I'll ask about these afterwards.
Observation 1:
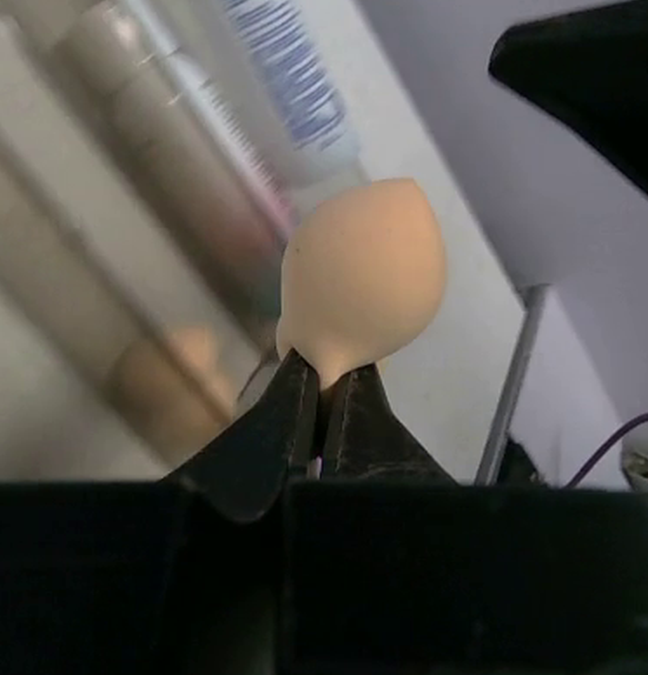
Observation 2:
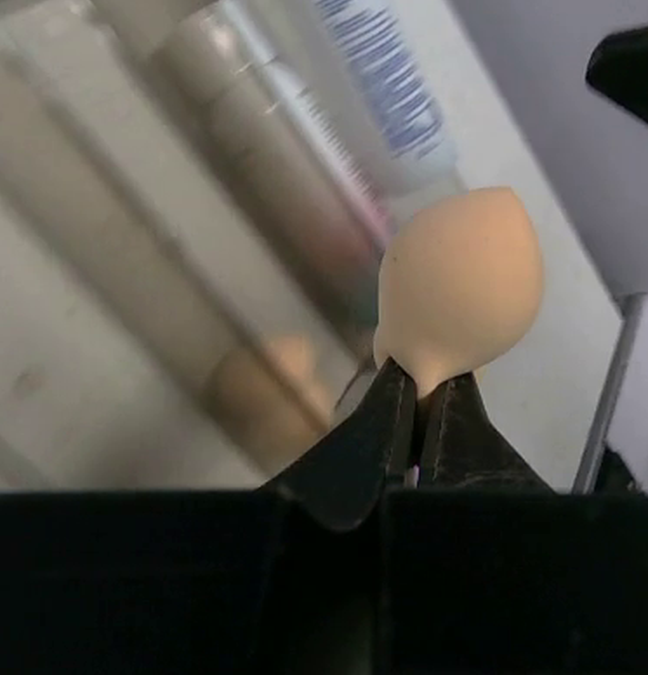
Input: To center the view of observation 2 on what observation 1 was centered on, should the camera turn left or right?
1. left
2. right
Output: 2
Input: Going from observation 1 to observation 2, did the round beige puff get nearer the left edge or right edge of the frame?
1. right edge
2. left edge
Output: 1
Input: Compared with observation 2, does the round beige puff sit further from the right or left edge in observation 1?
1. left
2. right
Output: 2
